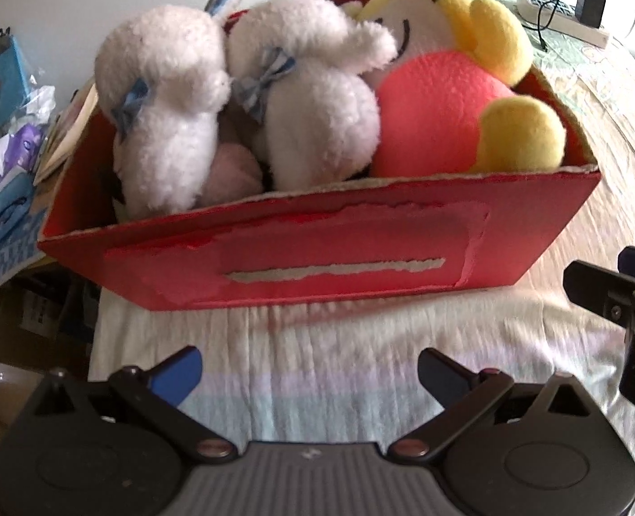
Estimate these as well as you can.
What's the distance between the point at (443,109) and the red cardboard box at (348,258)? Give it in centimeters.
about 8.4 centimetres
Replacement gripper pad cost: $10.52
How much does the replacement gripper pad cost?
$10.52
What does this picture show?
A red box holding white fluffy plush toys with blue bows and a yellow and red plush sits on a pale cloth, with a black gripper in the foreground.
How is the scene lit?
It is lit by bright light, strongest on the right side, with darker areas at the lower left.
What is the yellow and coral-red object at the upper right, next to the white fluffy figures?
A plush toy
